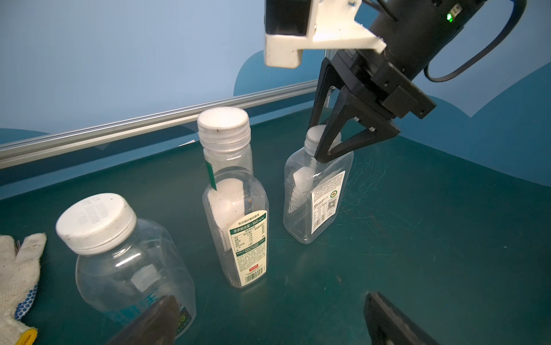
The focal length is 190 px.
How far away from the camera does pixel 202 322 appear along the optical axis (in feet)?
0.73

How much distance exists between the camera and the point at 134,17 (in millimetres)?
379

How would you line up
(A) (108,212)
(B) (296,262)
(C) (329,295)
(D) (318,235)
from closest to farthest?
1. (A) (108,212)
2. (C) (329,295)
3. (B) (296,262)
4. (D) (318,235)

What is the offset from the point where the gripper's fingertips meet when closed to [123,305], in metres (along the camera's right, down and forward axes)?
(-0.108, 0.029, 0.045)

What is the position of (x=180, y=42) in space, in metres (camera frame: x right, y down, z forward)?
(-0.208, -0.309, 0.438)

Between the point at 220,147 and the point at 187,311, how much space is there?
16.7 cm

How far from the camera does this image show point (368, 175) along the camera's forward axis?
1.399 feet

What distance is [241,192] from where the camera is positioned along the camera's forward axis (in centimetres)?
17.3

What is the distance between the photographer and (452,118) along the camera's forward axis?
498 millimetres

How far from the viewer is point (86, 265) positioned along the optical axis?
131 mm

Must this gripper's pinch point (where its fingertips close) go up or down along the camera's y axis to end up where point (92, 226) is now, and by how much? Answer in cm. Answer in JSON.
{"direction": "up", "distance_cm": 2.8}

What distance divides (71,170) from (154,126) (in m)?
0.19

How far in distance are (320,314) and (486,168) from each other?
0.54m

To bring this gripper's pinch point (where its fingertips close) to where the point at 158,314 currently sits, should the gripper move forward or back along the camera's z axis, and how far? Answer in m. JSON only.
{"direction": "back", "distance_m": 0.018}

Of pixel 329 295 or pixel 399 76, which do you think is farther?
pixel 329 295

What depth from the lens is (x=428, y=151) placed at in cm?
50.8

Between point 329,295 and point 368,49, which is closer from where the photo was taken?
point 368,49

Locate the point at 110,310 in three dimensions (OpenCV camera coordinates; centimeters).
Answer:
(-11.8, 8.3, 14.0)

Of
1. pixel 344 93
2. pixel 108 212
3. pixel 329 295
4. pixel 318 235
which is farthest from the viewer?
pixel 318 235

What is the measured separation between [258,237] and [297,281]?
0.10 metres

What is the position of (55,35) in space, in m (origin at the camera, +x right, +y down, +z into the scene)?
(-0.375, -0.248, 0.336)

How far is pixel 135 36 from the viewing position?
393mm

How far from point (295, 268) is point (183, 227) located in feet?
0.62

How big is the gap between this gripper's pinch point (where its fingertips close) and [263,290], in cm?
17.1

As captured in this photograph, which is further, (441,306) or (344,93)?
(441,306)

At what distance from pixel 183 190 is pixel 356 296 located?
1.110 feet

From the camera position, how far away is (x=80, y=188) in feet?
1.26
